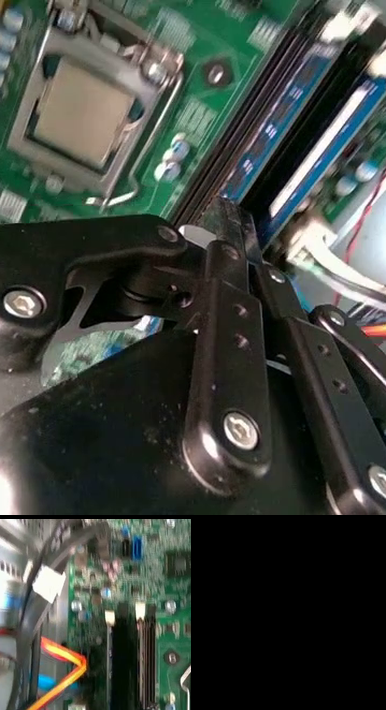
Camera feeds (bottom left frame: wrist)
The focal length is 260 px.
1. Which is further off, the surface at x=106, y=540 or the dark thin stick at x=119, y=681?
The dark thin stick at x=119, y=681 is further away.
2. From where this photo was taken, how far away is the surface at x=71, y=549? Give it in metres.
Somewhere near 0.139 metres.
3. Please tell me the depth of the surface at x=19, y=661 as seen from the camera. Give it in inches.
Its depth is about 5.5 inches.
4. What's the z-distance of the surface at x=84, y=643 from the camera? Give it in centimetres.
19.6 centimetres or so.
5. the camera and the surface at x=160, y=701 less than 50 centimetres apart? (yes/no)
yes
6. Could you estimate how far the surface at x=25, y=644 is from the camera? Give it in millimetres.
138 millimetres.
